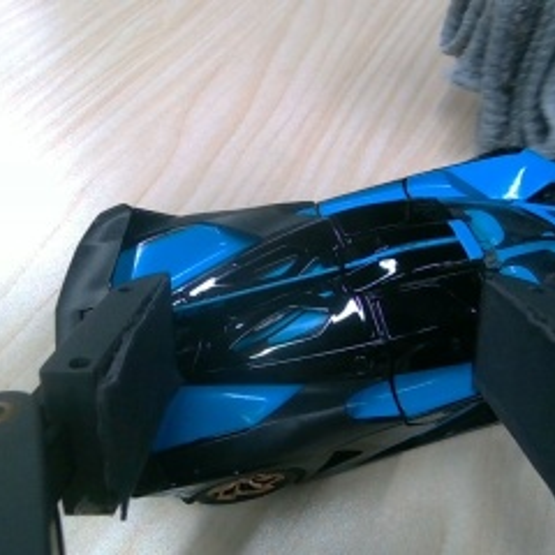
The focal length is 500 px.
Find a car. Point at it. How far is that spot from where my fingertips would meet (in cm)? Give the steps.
Where the fingertips would meet: pixel (320, 311), depth: about 11.4 cm
Car: pixel (327, 287), depth: about 9.6 cm
Ahead = object depth - fingertip depth = 9.6 - 11.4 = -1.8 cm
Right of the fingertips: about 0.0 cm
Down from the fingertips: about -0.6 cm
Total distance = sqrt(ahead^2 + right^2 + down^2) = sqrt((-1.8)^2 + 0.0^2 + (-0.6)^2) = 1.9 cm
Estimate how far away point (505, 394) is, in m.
0.083
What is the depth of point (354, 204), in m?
0.113
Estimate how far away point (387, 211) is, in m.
0.110
